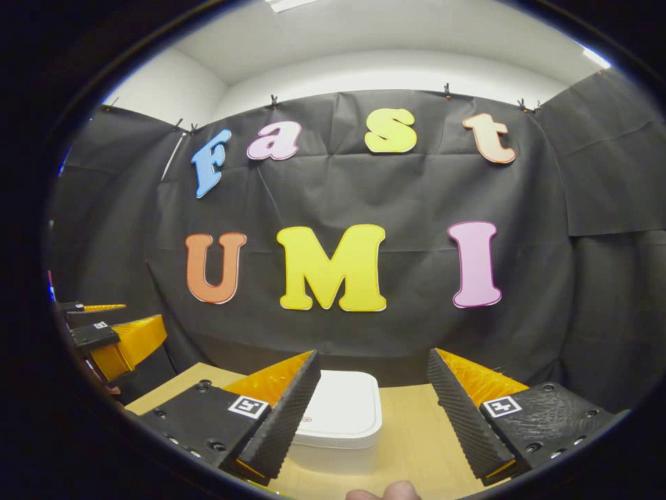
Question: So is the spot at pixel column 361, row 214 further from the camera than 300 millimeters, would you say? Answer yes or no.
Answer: Yes.

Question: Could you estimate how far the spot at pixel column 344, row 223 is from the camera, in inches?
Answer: 27.5 inches.

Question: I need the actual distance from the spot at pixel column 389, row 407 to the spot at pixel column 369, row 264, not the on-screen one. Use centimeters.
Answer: 54.1 centimeters.

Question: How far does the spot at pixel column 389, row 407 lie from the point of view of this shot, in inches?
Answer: 20.5 inches.

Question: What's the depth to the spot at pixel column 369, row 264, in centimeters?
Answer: 66.5 centimeters.

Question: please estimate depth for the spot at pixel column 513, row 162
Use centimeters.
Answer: 52.4 centimeters.

